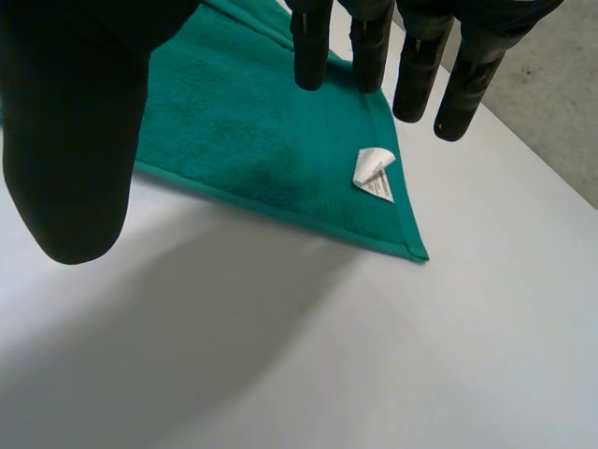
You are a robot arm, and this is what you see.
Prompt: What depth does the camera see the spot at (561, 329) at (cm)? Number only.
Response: 32.7

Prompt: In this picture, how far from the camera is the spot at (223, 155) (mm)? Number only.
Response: 255

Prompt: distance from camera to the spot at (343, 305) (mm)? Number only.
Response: 230

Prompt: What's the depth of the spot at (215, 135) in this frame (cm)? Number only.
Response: 26.2

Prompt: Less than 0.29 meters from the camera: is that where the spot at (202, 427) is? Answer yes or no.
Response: yes

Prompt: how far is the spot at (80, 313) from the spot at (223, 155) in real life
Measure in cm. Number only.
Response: 13.5

